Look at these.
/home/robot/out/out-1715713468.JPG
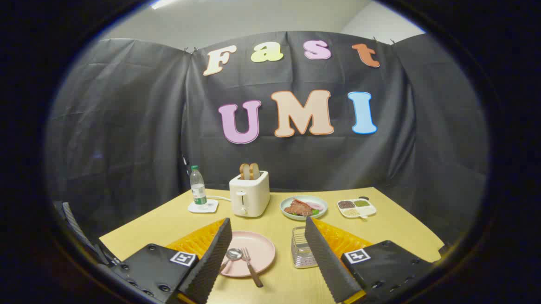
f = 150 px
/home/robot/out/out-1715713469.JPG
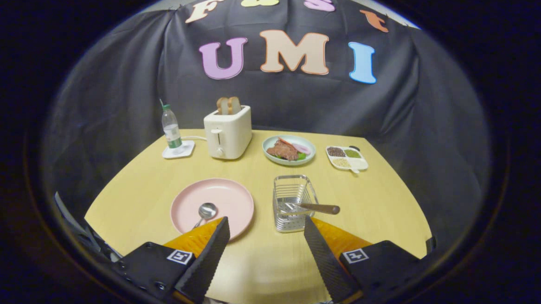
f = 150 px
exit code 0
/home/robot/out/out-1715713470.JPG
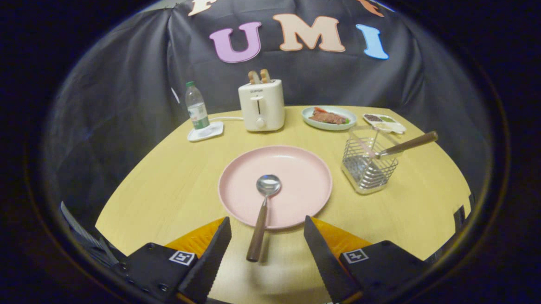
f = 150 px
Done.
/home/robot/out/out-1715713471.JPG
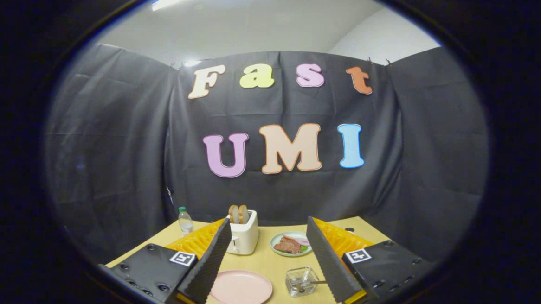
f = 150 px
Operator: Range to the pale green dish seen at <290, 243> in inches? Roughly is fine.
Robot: 21 in
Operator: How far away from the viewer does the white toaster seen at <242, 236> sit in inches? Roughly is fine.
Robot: 18 in
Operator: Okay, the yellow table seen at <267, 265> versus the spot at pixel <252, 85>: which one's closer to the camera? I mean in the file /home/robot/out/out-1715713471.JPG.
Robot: The yellow table seen at <267, 265>
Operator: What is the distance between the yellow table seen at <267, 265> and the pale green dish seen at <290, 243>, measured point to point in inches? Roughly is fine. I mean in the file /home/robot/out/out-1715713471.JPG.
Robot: 6 in
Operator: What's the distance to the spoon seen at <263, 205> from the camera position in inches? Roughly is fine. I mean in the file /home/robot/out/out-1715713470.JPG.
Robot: 9 in
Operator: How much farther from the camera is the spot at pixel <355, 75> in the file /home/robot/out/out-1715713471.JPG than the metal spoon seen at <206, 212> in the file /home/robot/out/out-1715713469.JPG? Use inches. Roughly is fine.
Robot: 21 in
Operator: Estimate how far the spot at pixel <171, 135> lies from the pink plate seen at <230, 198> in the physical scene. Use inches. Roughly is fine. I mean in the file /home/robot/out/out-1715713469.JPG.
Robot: 15 in
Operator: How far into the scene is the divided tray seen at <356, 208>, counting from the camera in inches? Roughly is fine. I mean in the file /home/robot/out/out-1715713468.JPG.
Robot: 20 in
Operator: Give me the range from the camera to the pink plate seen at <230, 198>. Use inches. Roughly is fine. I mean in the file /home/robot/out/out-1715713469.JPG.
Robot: 14 in
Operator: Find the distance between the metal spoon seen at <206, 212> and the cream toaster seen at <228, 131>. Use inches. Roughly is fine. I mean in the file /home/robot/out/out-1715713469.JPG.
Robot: 11 in
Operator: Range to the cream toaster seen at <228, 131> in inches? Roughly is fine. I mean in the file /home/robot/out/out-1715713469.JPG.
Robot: 18 in
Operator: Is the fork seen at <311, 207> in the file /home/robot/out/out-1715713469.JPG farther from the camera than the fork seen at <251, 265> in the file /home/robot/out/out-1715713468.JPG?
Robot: No
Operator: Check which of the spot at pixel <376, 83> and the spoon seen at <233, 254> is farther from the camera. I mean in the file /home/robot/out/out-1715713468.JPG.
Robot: The spot at pixel <376, 83>
